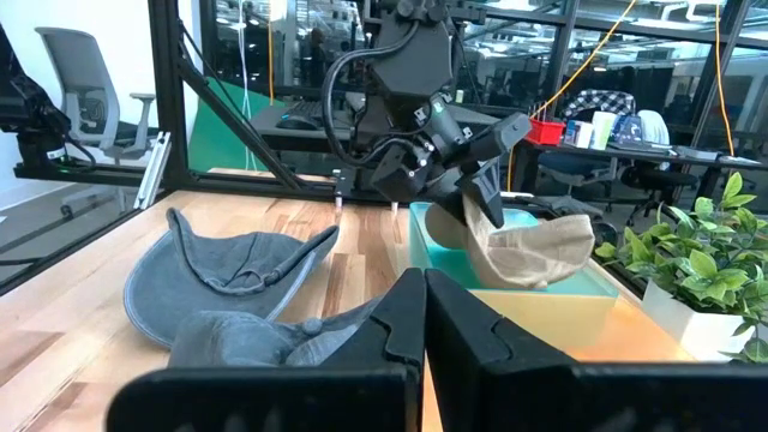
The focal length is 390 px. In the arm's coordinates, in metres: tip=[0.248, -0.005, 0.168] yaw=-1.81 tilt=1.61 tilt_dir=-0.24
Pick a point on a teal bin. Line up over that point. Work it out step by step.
Teal bin: pixel (564, 299)
Spot straight below the gripper: below the image
Gap right in the image ≈ 0.160 m
Gap up in the image ≈ 0.211 m
Image right, in the arm's axes = (cos(yaw), sin(yaw)) = (cos(-1.81), sin(-1.81)) = (-0.237, -0.972)
Image up, in the arm's axes = (-sin(yaw), cos(yaw)) = (0.972, -0.237)
Move = gap right * image right + gap up * image up = 0.160 * (-0.237, -0.972) + 0.211 * (0.972, -0.237) = (0.167, -0.206) m
New position = tip + move = (0.248, -0.005) + (0.167, -0.206) = (0.415, -0.211) m
Distance to move = sqrt(0.167^2 + (-0.206)^2) = 0.265 m
Lined up already (within 0.02 m)? 0.265 >= 0.02, so no
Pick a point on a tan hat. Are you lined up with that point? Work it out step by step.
Tan hat: pixel (532, 250)
Spot straight below the gripper: below the image
Gap right in the image ≈ 0.138 m
Gap up in the image ≈ 0.250 m
Image right, in the arm's axes = (cos(yaw), sin(yaw)) = (cos(-1.81), sin(-1.81)) = (-0.237, -0.972)
Image up, in the arm's axes = (-sin(yaw), cos(yaw)) = (0.972, -0.237)
Move = gap right * image right + gap up * image up = 0.138 * (-0.237, -0.972) + 0.250 * (0.972, -0.237) = (0.210, -0.193) m
New position = tip + move = (0.248, -0.005) + (0.210, -0.193) = (0.458, -0.198) m
Distance to move = sqrt(0.210^2 + (-0.193)^2) = 0.285 m
Lined up (within 0.02 m)? 0.285 >= 0.02, so no
